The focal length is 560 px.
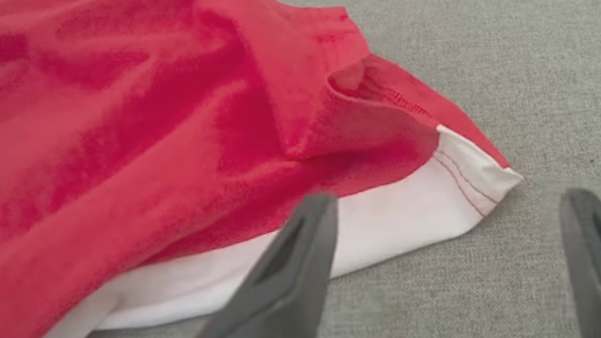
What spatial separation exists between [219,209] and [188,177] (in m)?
0.01

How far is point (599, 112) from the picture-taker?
191 mm

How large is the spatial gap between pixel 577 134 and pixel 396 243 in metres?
0.08

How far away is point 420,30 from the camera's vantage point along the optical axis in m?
0.27

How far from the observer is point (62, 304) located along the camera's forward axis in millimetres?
169

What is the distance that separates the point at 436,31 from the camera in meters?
0.27

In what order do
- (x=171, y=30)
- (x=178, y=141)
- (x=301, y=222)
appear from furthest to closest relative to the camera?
(x=171, y=30), (x=178, y=141), (x=301, y=222)

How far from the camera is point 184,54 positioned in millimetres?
210

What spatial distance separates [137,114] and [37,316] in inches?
2.73

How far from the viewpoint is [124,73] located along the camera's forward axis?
0.703 feet

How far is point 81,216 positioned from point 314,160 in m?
0.07

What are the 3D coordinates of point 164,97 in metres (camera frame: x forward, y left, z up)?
(0.207, 0.043, 0.024)

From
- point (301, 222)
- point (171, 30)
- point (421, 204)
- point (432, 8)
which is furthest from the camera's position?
point (432, 8)

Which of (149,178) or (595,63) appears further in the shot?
(595,63)

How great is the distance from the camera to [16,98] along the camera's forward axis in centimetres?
23.3

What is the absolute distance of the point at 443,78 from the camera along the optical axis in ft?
0.76

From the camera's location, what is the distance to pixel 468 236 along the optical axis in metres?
0.17

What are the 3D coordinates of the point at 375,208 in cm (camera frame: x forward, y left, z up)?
(18.0, -2.4, -1.3)

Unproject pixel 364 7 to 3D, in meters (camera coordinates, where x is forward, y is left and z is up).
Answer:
(0.310, -0.035, 0.088)

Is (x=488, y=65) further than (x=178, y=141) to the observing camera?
Yes

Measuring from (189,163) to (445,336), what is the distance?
9.7 centimetres

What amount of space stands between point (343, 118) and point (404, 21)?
0.13 meters
